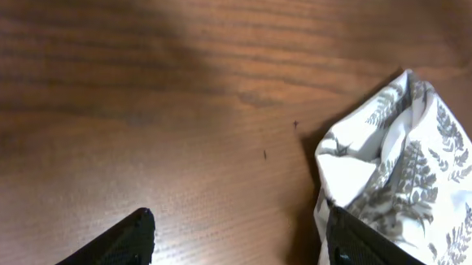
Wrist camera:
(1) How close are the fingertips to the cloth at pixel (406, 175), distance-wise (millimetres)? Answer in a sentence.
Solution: The cloth is 175 mm away.
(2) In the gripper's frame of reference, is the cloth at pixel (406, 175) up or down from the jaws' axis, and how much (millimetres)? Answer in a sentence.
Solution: Go 53 mm down.
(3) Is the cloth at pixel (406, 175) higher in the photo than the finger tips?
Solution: Yes.
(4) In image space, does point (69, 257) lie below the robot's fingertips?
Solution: Yes.
